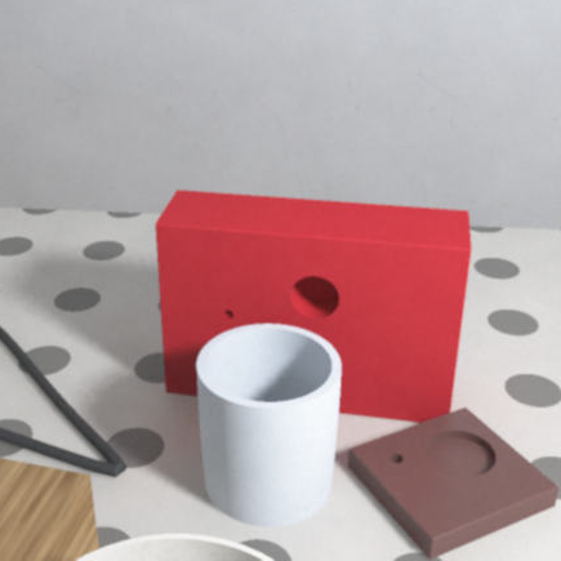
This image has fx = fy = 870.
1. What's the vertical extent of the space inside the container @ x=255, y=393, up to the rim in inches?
2.1 inches
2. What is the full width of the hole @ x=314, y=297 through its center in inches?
0.8 inches
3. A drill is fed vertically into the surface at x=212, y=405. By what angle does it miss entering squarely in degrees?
89 degrees
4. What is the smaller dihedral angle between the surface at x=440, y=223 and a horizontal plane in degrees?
0 degrees
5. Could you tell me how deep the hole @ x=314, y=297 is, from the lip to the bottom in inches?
0.6 inches
